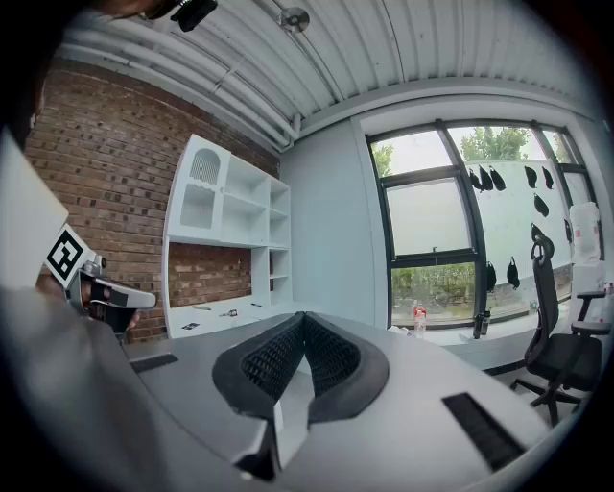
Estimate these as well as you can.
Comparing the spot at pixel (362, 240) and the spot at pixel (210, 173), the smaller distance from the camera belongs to the spot at pixel (210, 173).
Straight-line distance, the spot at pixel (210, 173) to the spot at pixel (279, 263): 98.4cm.
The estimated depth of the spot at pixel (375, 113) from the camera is 119.9cm.
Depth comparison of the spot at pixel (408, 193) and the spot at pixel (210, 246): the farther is the spot at pixel (408, 193).
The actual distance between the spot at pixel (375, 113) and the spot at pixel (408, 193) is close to 97.1cm.
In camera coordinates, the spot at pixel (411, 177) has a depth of 122.0cm.
